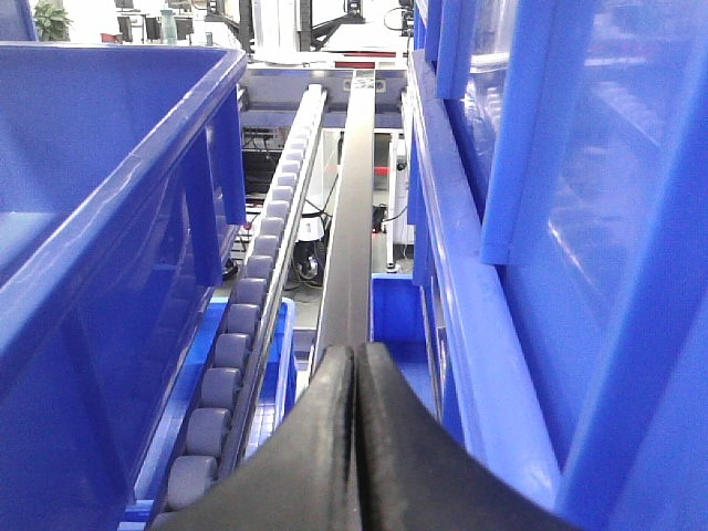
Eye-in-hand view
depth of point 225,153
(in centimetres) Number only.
45.3
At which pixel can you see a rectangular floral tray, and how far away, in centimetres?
no rectangular floral tray visible
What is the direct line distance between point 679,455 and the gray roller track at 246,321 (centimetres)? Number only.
38.2
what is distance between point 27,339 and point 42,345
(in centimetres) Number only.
0.8
